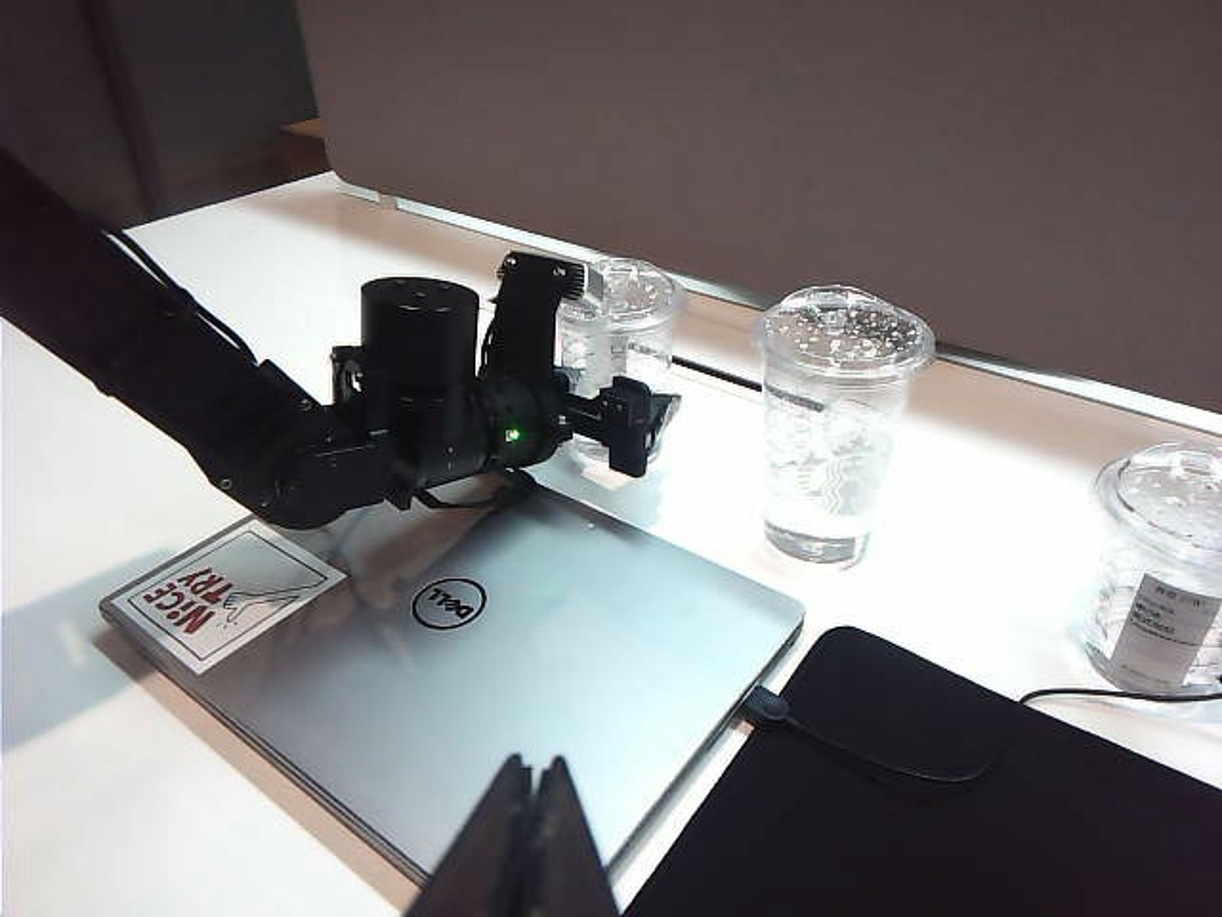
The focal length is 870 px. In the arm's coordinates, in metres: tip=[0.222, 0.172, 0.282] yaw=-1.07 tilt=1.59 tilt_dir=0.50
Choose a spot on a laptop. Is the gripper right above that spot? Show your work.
Laptop: at (392, 650)
Where the gripper would land: below the picture
Gap right in the picture ≈ -0.113 m
Gap up in the picture ≈ 0.270 m
Picture right, in the arm's axes = (cos(yaw), sin(yaw)) = (cos(-1.07), sin(-1.07)) = (0.480, -0.877)
Picture up, in the arm's axes = (-sin(yaw), cos(yaw)) = (0.877, 0.480)
Move = gap right * picture right + gap up * picture up = -0.113 * (0.480, -0.877) + 0.270 * (0.877, 0.480) = (0.183, 0.229) m
Target = tip + move = (0.222, 0.172) + (0.183, 0.229) = (0.405, 0.401) m
Distance to move = sqrt(0.183^2 + 0.229^2) = 0.293 m
Lined up (within 0.02 m)? 0.293 >= 0.02, so no
